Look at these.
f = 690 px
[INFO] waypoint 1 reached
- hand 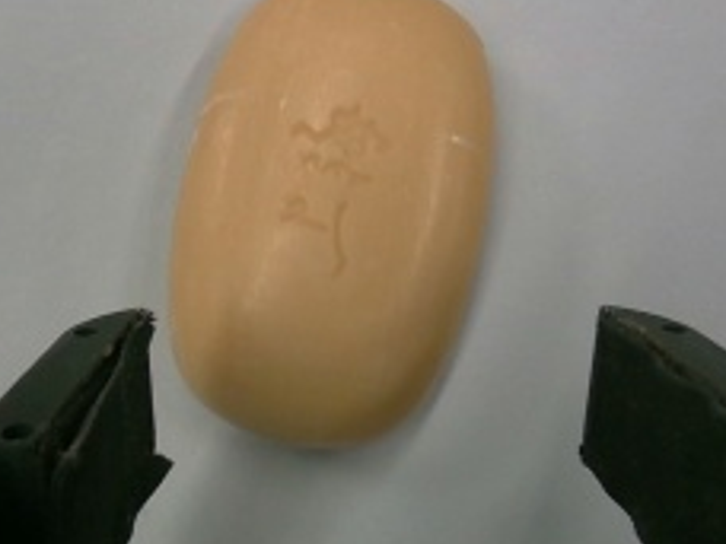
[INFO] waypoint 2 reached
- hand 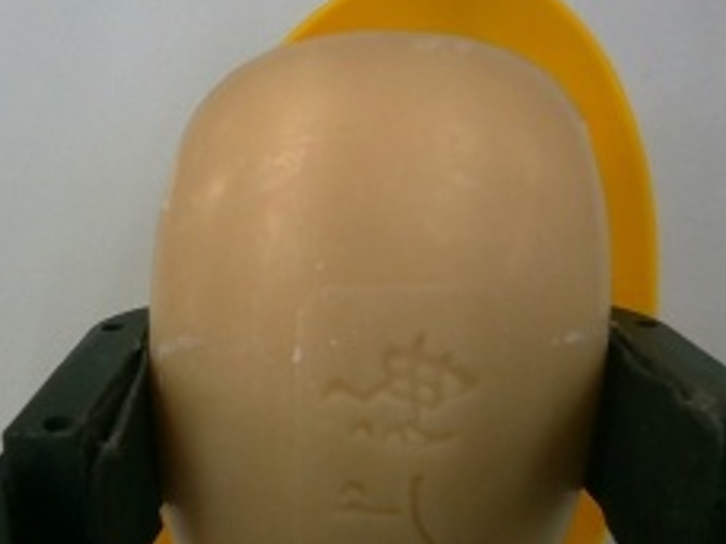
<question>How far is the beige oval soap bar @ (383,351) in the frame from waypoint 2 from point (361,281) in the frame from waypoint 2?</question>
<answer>0.3 inches</answer>
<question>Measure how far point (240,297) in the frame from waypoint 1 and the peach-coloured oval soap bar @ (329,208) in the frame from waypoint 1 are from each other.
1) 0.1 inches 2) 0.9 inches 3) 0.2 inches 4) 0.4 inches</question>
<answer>2</answer>
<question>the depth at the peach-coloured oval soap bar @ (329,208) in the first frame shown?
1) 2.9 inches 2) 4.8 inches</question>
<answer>2</answer>
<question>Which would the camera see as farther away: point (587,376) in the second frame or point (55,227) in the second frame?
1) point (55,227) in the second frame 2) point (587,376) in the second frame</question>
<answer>1</answer>
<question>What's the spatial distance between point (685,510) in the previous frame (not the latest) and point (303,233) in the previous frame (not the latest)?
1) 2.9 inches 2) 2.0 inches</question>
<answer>1</answer>
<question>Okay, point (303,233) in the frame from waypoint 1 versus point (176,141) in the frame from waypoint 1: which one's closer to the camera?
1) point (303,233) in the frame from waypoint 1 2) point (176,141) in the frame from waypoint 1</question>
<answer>1</answer>
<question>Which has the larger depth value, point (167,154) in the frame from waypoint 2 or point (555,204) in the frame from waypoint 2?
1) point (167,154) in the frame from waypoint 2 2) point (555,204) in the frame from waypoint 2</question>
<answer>1</answer>
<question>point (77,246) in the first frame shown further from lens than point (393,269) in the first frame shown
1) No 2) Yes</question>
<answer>2</answer>
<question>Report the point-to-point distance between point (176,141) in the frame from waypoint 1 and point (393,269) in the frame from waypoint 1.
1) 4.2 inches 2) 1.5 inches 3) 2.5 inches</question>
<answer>3</answer>
